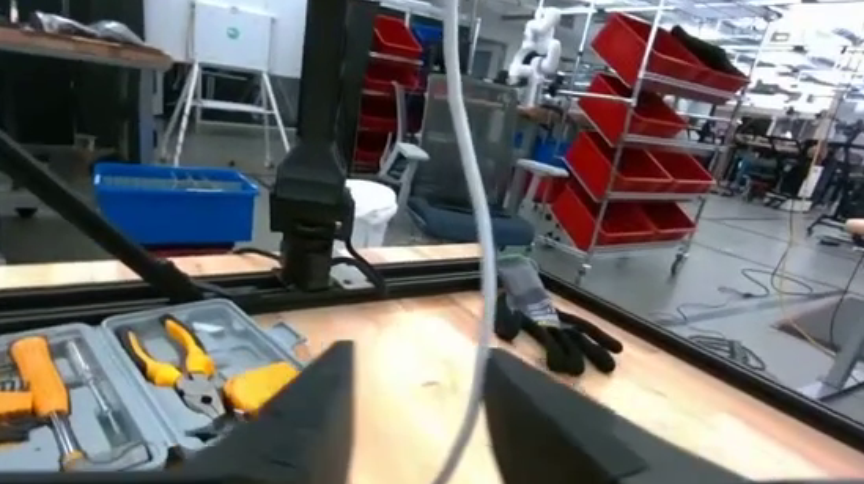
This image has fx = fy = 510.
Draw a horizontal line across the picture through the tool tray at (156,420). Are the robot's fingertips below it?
no
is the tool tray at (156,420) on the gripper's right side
no
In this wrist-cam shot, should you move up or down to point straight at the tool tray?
down
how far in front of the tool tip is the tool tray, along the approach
18.7 centimetres
